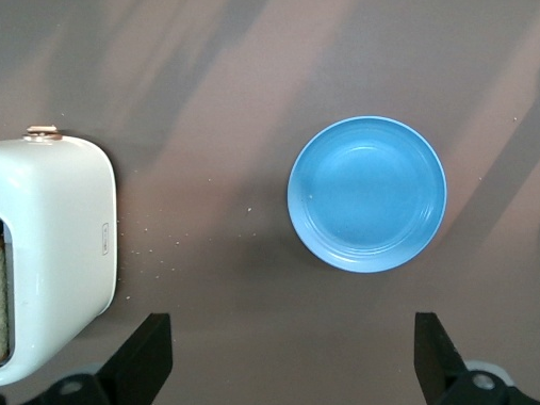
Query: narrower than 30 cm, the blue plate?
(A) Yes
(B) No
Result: A
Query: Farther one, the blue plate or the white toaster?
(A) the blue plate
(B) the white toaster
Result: A
